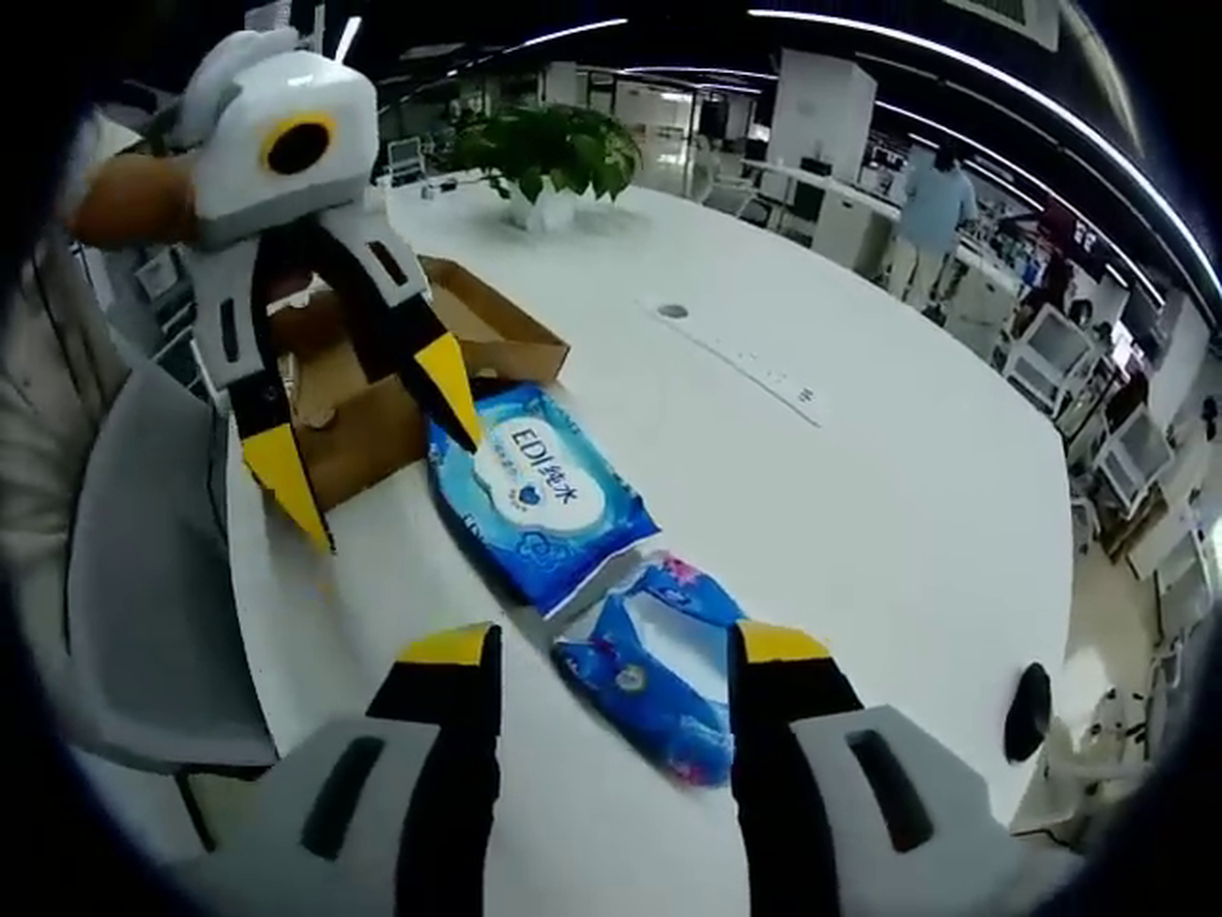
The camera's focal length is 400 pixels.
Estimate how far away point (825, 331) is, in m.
0.53
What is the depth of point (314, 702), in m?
0.18
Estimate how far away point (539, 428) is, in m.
0.31
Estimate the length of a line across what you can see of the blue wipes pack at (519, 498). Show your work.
Real size ≈ 12.8 cm
Edge pixels: (461, 546), (591, 440)
Size in the image = √((591 - 461)² + (546 - 440)²) = 168 px
